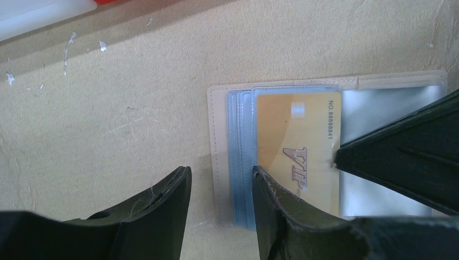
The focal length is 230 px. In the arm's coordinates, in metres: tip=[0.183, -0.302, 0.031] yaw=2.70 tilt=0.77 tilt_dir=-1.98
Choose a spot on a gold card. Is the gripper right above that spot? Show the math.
Gold card: at (299, 117)
Spot straight below the gripper: (222, 166)
Error right in the picture: about 0.050 m
Error up in the picture: about 0.035 m
Picture right, in the arm's axes = (cos(yaw), sin(yaw)) = (cos(2.70), sin(2.70)) = (-0.904, 0.427)
Picture up, in the arm's axes = (-sin(yaw), cos(yaw)) = (-0.427, -0.904)
Move = error right * picture right + error up * picture up = 0.050 * (-0.904, 0.427) + 0.035 * (-0.427, -0.904) = (-0.060, -0.010) m
Goal = tip + move = (0.183, -0.302) + (-0.060, -0.010) = (0.123, -0.312) m
Distance to move = sqrt((-0.060)^2 + (-0.010)^2) = 0.061 m
Lined up (within 0.02 m)? 0.061 >= 0.02, so no
